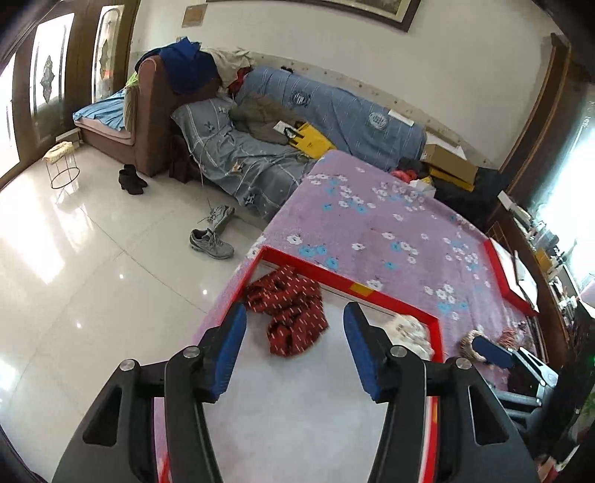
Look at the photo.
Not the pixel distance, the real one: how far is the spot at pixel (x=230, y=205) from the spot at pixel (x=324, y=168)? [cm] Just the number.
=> 106.3
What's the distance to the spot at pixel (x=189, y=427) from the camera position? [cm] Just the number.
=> 4.2
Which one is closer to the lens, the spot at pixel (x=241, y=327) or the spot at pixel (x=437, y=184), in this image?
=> spot at pixel (x=241, y=327)
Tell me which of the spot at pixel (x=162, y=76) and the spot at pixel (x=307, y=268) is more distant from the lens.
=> spot at pixel (x=162, y=76)
